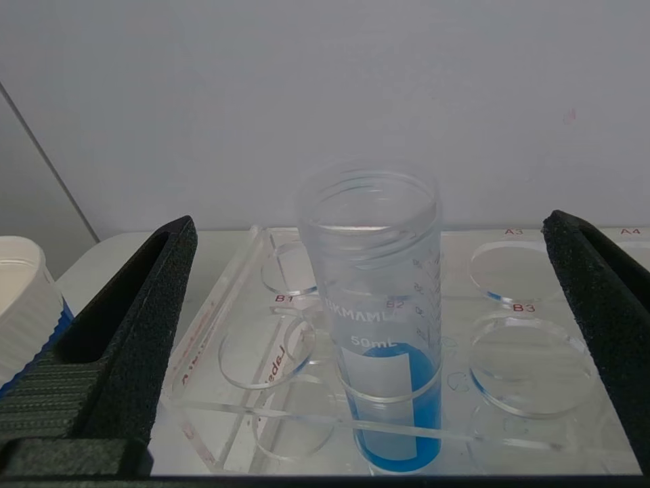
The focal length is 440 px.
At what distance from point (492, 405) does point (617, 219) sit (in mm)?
152

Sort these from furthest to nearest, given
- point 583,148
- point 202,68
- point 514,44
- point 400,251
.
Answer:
point 202,68, point 583,148, point 514,44, point 400,251

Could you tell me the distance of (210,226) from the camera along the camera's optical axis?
0.333 meters

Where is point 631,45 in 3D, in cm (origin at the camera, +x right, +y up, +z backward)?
(13.6, 8.9, -18.9)

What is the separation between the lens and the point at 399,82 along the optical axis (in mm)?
226

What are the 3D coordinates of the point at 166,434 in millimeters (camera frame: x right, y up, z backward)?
(-78, -94, -216)

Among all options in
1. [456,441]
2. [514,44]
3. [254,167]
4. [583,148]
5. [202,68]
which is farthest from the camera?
[254,167]

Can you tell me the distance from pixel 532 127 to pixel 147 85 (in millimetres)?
222

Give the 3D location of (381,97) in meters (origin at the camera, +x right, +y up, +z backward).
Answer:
(0.030, 0.079, -0.234)

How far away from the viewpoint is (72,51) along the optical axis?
26.3 cm

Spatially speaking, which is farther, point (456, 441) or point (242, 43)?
point (242, 43)

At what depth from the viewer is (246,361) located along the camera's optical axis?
0.791 feet

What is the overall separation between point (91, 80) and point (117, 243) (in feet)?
0.412

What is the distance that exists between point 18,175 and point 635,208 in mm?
429

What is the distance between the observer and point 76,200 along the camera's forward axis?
13.68 inches

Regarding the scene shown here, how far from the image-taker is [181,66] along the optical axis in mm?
252

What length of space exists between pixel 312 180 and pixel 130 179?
0.139 metres

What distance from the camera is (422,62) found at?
0.712 ft

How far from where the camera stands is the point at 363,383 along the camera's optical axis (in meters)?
0.108

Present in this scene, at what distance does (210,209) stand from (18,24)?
15.6 cm

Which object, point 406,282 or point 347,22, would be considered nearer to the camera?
point 406,282

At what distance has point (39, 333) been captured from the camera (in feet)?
0.489
